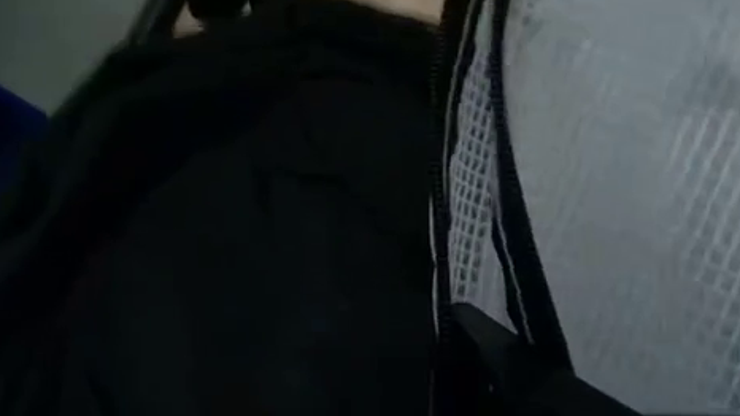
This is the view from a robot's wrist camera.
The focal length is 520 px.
For this image, determine the depth of the backpack at 234,256.
a: 55.5 cm
b: 37.5 cm
c: 25.3 cm
c
Please report the distance between the lens and the pouch at 645,177.
a: 6.0 cm
b: 11.8 cm
c: 23.1 cm
b
I'm trying to figure out if pixel 50,218 or pixel 635,246 is closer to the camera. Which?
a: pixel 50,218
b: pixel 635,246
b
What's the camera's distance to pixel 712,75?
a: 11.4 cm
b: 5.9 cm
a
Can you tell if pixel 402,216 is closer to the camera than pixel 639,57?
a: Yes
b: No
b
What's the depth of pixel 599,92 in this frame?
a: 2.6 cm
b: 5.6 cm
c: 12.0 cm
c
What's the depth to pixel 286,265?
a: 25.3 cm
b: 35.9 cm
a
